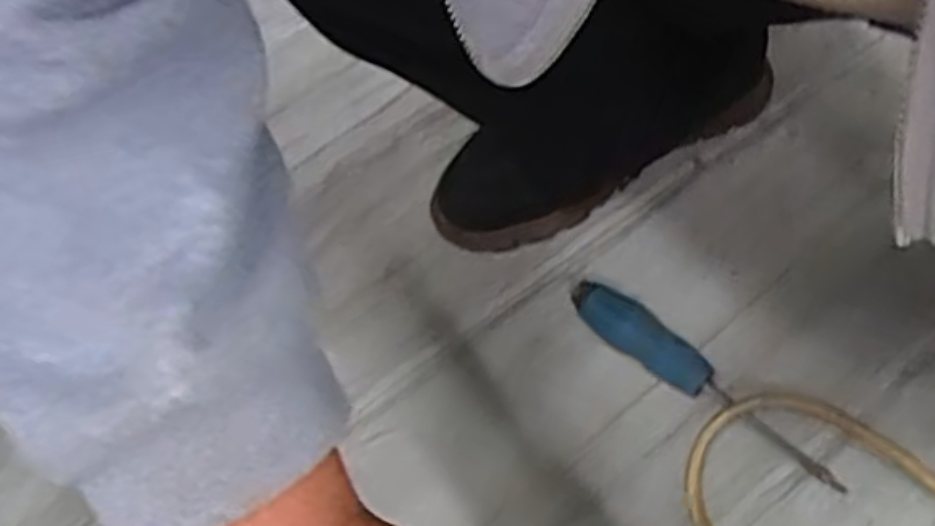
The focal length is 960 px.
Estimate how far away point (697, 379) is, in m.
0.548
